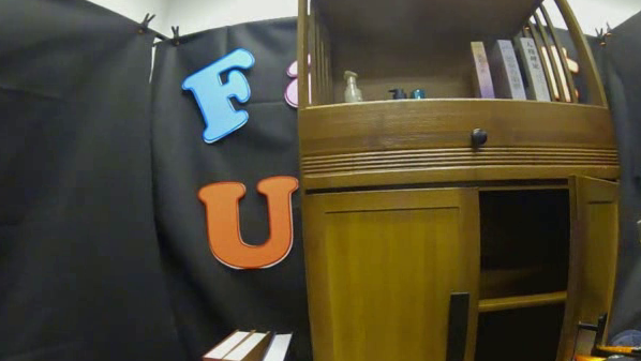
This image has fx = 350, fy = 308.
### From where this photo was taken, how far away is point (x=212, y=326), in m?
0.976 meters.

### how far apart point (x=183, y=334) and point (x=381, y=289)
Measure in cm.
Just about 81.2 centimeters.

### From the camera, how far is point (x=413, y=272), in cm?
I'd say 48.4 centimeters.

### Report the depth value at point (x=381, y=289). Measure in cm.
Depth: 49.1 centimeters.

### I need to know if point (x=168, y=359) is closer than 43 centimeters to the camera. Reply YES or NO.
NO

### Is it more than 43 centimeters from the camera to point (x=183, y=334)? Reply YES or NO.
YES

